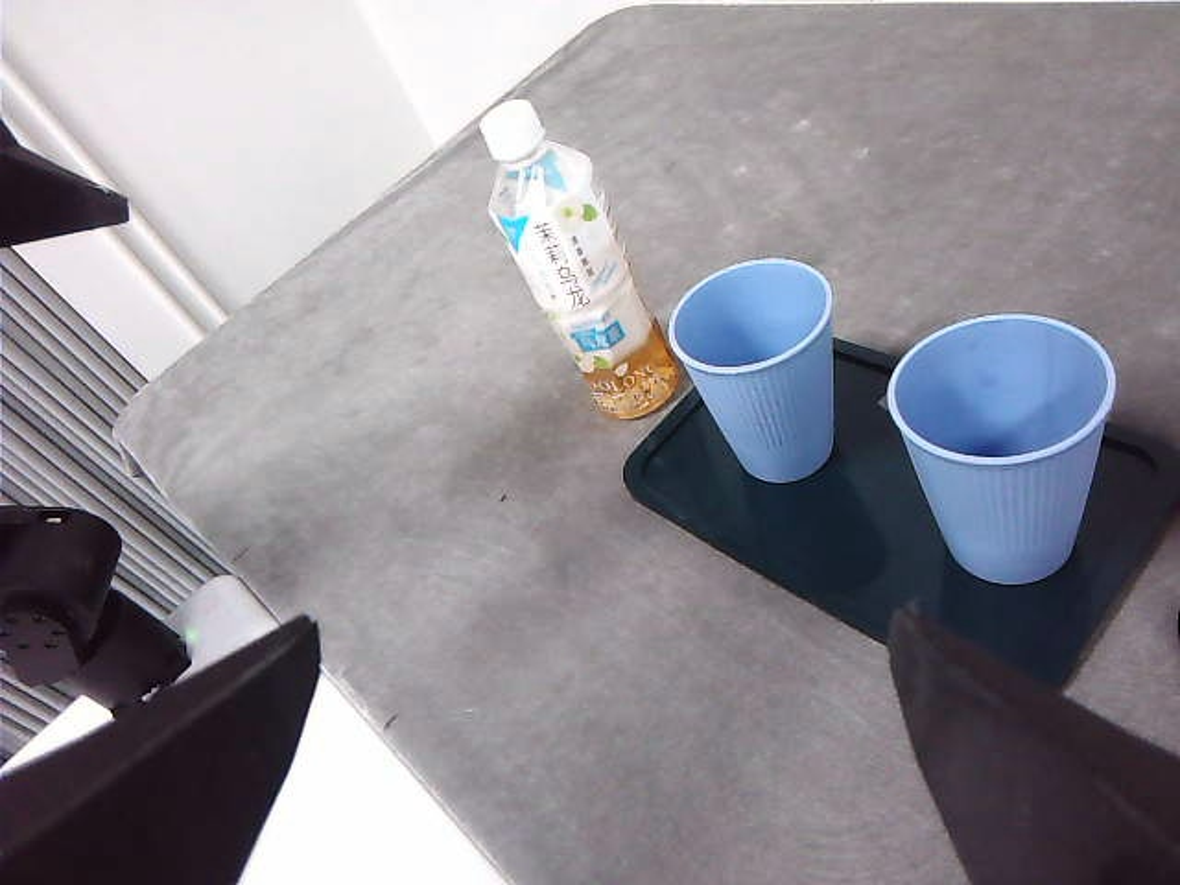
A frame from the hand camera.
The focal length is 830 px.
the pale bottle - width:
5.8 centimeters
